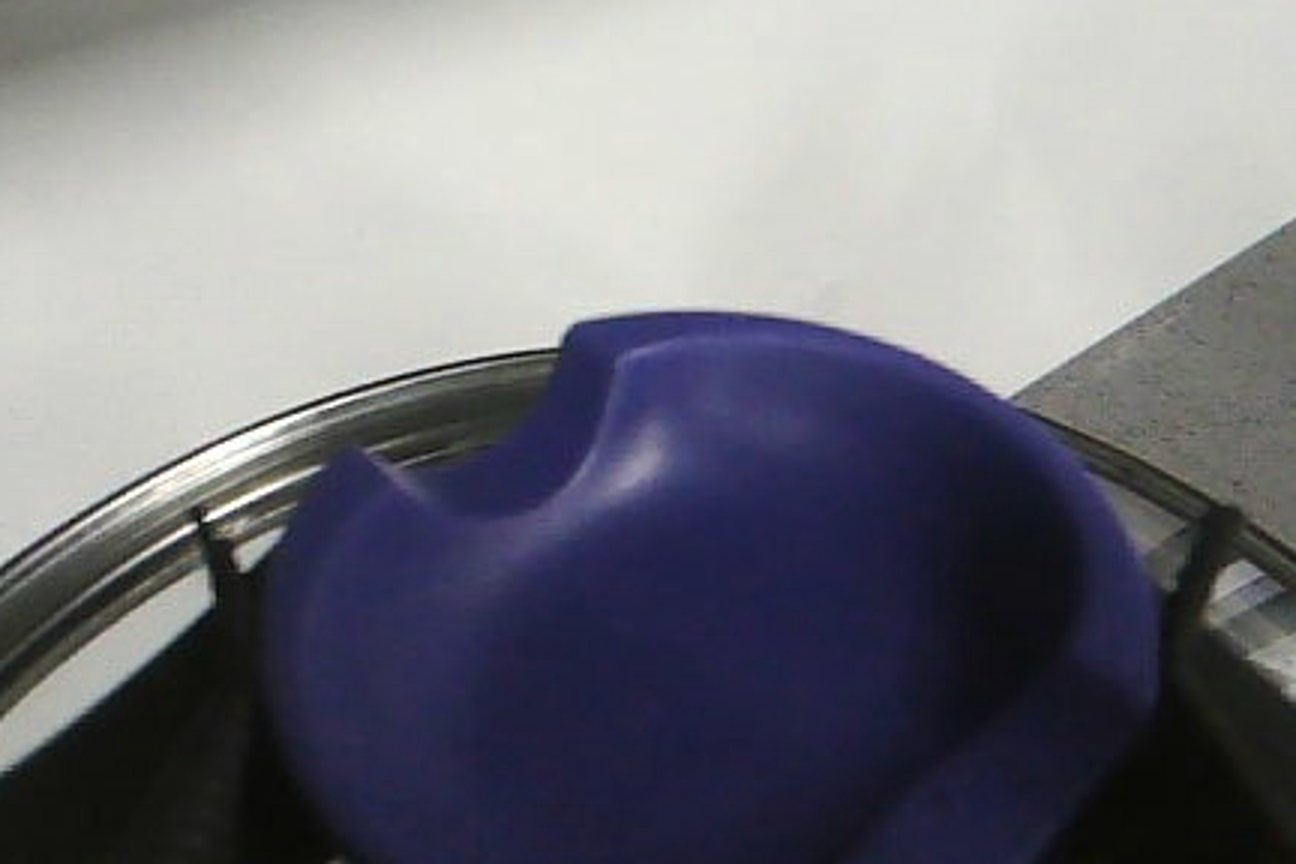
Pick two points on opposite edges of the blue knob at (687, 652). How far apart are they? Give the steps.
Actual span ≈ 5.4 cm
Edges: (265, 652), (1156, 652)
Apparent span = 1156 - 265 = 891 px
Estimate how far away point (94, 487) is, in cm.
35.4
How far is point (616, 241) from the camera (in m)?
0.438
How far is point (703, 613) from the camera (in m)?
0.103
